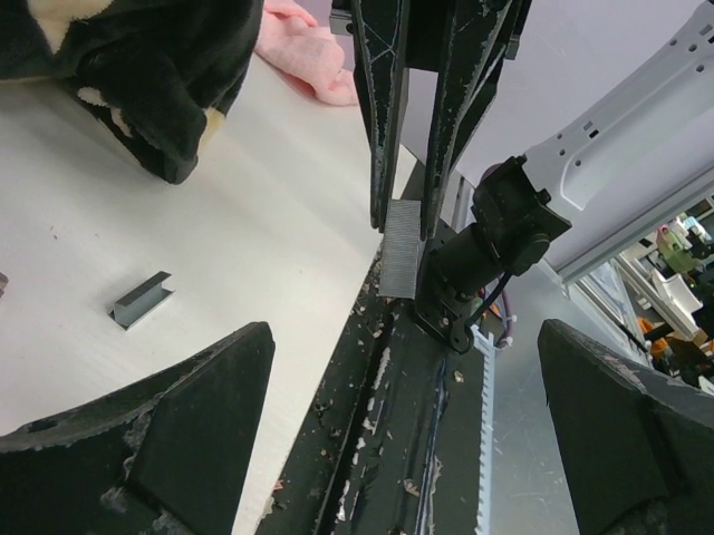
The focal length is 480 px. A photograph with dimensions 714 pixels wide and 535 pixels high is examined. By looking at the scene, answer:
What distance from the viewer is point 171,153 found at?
307mm

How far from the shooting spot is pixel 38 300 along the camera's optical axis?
0.818 feet

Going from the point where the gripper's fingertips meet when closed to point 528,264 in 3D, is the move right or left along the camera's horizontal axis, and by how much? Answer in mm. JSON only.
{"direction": "right", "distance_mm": 151}

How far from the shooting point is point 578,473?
0.358 ft

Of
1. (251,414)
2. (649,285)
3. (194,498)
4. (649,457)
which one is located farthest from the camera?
(649,285)

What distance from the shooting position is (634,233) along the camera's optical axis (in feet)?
2.388

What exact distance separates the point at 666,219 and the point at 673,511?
0.777 m

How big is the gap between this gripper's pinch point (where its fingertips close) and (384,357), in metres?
0.246

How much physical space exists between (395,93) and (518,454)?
0.377 meters

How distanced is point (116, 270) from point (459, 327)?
0.305 meters

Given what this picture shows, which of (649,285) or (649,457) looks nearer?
(649,457)

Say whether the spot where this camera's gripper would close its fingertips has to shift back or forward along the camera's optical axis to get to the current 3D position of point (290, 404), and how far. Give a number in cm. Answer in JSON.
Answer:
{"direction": "forward", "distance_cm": 15.9}

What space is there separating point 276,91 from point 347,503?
421 millimetres

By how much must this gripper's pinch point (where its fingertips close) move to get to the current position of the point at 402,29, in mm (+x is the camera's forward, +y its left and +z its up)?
(1, 1, 94)

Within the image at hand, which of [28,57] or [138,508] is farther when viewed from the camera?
[28,57]

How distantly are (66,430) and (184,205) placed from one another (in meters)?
0.293

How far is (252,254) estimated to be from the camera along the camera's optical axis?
36.4cm

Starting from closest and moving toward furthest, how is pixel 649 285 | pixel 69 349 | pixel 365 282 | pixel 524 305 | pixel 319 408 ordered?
pixel 69 349 < pixel 319 408 < pixel 365 282 < pixel 524 305 < pixel 649 285

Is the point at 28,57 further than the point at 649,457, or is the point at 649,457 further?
the point at 28,57

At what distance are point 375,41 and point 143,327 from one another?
0.202 metres

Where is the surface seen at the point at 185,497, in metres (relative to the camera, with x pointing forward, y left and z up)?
(0.094, 0.032, -0.043)

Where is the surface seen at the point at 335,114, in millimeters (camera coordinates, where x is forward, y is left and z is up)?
(599, 25, 189)

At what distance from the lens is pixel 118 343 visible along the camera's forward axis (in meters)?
0.262

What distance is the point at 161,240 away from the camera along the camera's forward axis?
31.8 cm

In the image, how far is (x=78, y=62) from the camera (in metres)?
0.299

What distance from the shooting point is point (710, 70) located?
1.078 feet

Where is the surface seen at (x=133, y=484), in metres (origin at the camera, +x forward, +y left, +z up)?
(0.077, 0.034, -0.033)
